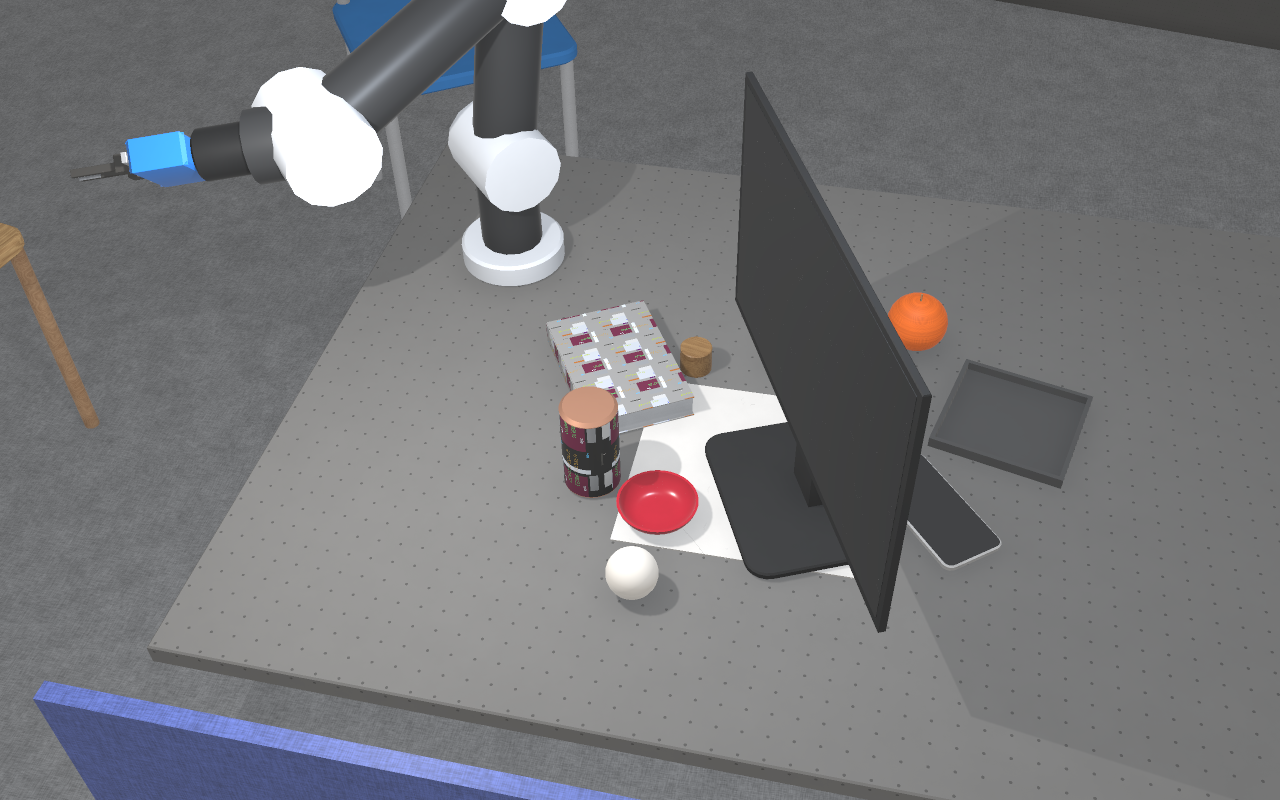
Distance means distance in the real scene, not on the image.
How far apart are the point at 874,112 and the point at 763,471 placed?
2.044 metres

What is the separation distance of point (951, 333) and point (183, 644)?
100.5 centimetres

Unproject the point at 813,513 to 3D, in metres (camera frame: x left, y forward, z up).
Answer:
(-0.195, 1.451, -0.128)

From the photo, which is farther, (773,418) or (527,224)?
(527,224)

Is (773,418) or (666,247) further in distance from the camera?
(666,247)

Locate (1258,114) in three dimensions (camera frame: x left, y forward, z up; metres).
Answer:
(-1.570, 3.276, 0.725)

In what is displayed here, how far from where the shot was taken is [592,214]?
74.13 inches

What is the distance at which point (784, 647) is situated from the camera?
1337mm

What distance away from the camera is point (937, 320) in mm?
1614

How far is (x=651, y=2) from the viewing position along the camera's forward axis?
375.6cm

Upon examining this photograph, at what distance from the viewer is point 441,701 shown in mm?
1297

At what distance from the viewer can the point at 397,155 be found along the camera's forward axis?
8.733ft

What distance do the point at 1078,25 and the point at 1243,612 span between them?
2.660 m

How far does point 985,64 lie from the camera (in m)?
3.474

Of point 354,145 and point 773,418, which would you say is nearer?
point 354,145

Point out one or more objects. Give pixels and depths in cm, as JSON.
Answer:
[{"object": "tray", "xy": [1011, 423], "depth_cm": 155.9}, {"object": "can", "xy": [590, 441], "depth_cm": 141.8}]

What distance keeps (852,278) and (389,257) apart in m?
0.870

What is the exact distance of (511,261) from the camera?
5.742ft
